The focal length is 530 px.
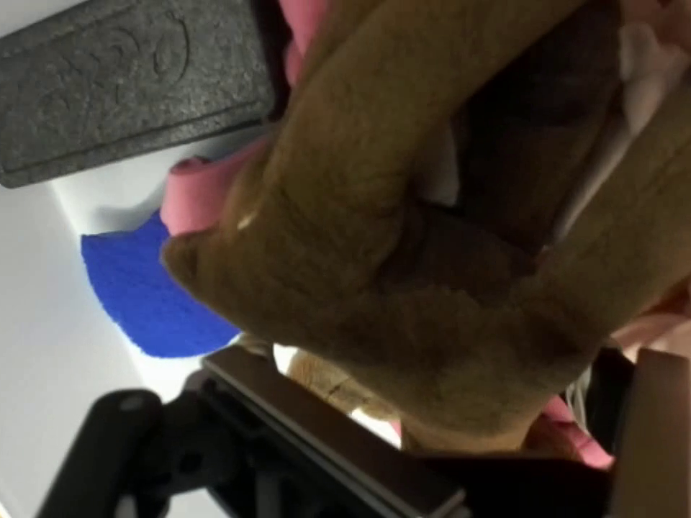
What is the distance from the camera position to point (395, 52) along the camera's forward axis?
100mm

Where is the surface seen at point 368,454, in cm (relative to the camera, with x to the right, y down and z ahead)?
(0.4, 3.1, 8.4)

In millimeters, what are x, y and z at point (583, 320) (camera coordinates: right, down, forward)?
(53, 14, 121)

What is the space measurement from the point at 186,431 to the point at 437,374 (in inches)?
2.29

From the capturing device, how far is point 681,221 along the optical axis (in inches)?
4.27

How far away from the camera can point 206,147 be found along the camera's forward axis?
0.609 ft

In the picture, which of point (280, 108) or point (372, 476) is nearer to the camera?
point (372, 476)

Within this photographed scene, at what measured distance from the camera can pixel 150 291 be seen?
0.224 meters

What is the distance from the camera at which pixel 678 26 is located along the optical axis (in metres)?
0.120

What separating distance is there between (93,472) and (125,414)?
16 mm

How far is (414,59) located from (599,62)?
1.85 inches

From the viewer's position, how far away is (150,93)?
0.172m

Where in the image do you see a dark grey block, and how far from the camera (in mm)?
(118, 89), 175 mm

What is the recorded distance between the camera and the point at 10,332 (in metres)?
0.218

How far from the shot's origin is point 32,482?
8.62 inches

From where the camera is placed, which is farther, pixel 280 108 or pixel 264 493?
pixel 280 108

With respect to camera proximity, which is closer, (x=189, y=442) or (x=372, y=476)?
(x=372, y=476)

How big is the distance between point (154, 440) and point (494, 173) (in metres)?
0.098
